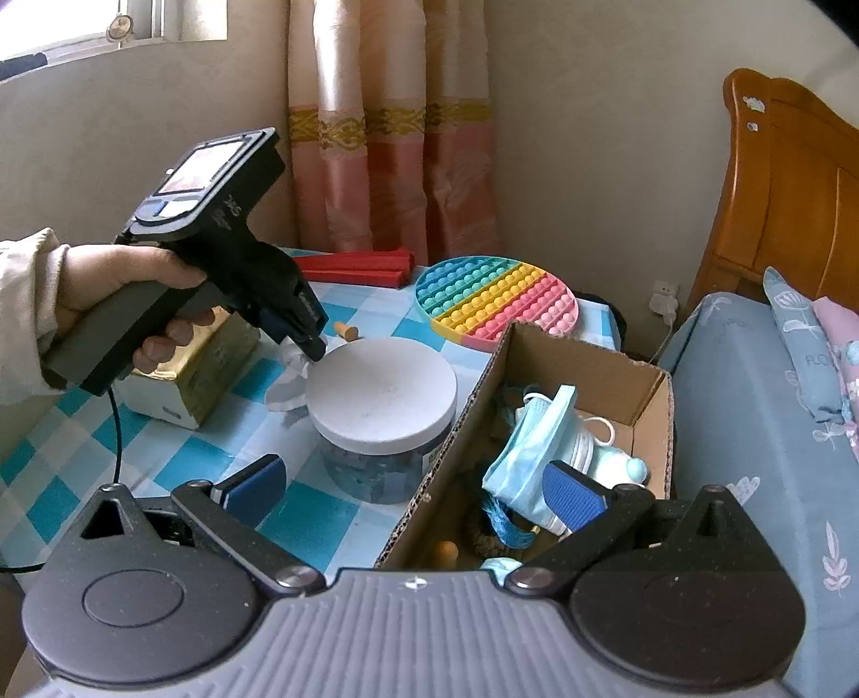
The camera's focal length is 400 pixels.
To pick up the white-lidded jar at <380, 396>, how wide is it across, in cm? approx. 8.4cm
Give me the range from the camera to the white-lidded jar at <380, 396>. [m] approx. 0.241m
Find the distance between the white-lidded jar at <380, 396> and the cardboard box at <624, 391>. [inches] approx. 7.5in
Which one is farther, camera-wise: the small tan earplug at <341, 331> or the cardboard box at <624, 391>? the small tan earplug
